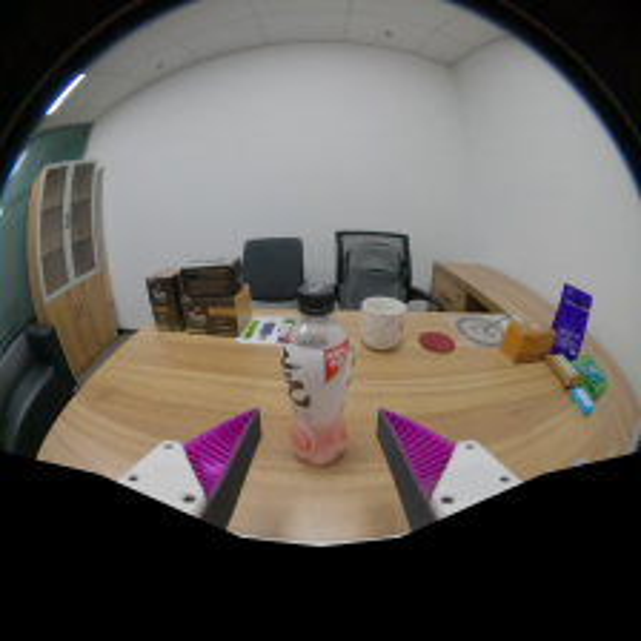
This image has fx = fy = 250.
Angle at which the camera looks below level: 26°
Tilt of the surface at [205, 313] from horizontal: 89°
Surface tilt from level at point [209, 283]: 90°
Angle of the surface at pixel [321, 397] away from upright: 4°
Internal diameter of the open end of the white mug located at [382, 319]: 0.082 m
